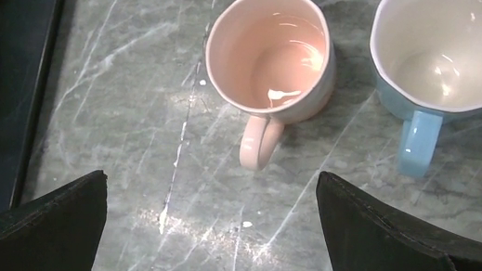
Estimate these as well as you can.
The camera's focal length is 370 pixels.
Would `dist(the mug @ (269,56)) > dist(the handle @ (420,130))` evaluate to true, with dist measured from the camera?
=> yes
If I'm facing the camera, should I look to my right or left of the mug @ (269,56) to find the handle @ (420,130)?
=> left
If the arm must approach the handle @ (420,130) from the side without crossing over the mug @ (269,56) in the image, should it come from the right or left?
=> right
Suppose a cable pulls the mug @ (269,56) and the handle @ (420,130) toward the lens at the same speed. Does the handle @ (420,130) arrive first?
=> yes
